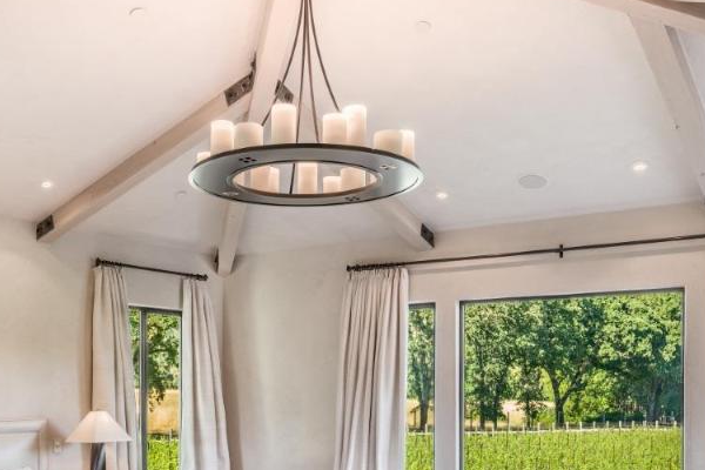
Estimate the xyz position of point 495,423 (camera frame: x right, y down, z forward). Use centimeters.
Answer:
(114, 153, 740)

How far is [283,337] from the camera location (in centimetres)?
837

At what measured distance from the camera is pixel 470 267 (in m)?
7.53

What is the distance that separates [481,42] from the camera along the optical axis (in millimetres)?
5080

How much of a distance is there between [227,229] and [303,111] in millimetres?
2154

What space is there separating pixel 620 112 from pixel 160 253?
165 inches

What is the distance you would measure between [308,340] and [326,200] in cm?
426

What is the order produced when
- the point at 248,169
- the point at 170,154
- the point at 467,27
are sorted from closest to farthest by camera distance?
the point at 248,169
the point at 467,27
the point at 170,154

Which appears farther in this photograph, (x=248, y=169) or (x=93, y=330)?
(x=93, y=330)

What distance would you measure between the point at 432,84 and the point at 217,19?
1.38 metres

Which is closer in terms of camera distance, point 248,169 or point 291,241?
point 248,169

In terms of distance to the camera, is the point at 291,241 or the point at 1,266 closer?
the point at 1,266

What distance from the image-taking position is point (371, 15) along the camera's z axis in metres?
4.87

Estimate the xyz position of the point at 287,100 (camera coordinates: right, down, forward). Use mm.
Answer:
(-278, -559, 3824)

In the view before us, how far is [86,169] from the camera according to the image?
6.35 m

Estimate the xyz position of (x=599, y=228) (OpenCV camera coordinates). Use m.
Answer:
(1.82, -0.03, 7.03)

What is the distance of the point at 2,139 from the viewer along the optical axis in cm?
566

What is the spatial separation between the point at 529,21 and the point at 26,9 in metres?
2.54

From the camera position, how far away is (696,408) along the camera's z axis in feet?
21.2

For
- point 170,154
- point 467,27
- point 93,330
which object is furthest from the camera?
point 93,330

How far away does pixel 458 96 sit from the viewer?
5.67 meters

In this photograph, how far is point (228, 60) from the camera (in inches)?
214

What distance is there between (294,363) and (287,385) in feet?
0.72
